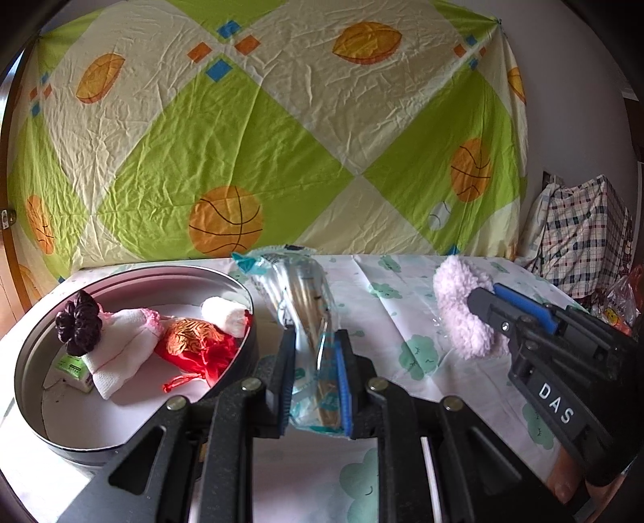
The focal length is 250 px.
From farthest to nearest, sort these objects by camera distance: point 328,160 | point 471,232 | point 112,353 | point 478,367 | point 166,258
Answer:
point 471,232 > point 166,258 > point 328,160 > point 478,367 > point 112,353

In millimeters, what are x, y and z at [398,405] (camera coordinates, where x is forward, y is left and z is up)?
(66, -26, -41)

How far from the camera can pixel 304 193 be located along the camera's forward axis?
16.92 inches

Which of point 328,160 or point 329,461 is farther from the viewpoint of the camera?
point 328,160

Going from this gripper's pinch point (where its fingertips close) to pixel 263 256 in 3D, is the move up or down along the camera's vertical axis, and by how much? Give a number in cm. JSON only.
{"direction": "up", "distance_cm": 4.5}

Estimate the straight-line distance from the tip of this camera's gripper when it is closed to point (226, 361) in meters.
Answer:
0.068

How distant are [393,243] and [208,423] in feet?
1.683

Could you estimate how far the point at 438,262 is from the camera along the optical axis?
1.605 feet

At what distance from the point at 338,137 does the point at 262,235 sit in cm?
23.3

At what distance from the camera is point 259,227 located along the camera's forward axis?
0.449m

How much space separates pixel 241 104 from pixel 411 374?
0.461 metres

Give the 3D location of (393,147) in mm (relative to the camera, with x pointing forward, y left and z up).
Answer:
(410, -152, 247)

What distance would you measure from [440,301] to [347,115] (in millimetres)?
377

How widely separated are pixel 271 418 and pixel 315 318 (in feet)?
0.191

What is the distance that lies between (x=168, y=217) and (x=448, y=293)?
46.2cm

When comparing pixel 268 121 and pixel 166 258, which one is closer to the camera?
pixel 268 121

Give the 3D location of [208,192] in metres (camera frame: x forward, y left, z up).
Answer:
(0.392, 0.190, 0.148)

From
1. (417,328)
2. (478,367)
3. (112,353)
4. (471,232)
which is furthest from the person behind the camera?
(471,232)

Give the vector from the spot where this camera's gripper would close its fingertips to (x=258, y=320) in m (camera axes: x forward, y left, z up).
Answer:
(0.168, 0.070, -0.021)

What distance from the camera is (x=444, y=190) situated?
0.473 metres

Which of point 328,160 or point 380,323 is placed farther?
point 328,160

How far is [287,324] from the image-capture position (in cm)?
11.6

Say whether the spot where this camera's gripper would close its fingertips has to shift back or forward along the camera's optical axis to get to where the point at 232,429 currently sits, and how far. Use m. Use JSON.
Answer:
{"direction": "back", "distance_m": 0.075}

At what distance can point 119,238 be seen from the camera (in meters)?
0.395

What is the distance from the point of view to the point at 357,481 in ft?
0.395

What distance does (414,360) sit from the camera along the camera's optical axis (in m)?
0.231

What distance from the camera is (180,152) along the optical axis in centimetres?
34.8
